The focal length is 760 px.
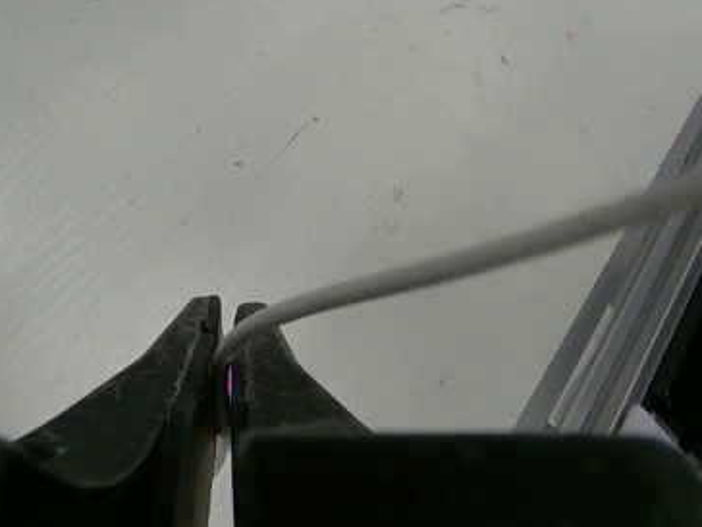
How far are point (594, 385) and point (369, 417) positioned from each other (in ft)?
0.429

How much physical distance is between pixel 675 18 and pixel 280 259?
0.994ft

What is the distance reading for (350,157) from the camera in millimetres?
321

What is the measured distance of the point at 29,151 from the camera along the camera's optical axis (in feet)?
0.823

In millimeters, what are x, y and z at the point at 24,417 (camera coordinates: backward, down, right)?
(-236, 50, -106)

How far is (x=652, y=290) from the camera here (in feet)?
1.369

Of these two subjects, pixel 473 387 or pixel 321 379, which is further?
pixel 473 387

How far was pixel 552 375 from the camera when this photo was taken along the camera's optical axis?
1.177 feet

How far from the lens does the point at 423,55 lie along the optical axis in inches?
13.85

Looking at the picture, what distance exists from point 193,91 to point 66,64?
0.049 metres

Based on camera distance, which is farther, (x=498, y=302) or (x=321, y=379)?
(x=498, y=302)

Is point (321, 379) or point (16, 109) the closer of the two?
point (16, 109)

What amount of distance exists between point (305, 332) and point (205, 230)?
0.183 feet

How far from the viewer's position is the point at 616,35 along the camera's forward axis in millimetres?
426

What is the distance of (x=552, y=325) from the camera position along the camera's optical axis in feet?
1.192

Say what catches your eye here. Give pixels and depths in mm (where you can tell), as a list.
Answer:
- cord [540,232]
- desk [39,53]: 258 mm

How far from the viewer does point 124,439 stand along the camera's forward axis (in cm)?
7.9

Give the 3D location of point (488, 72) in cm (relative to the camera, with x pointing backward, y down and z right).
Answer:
(-37.1, -9.2, 6.6)
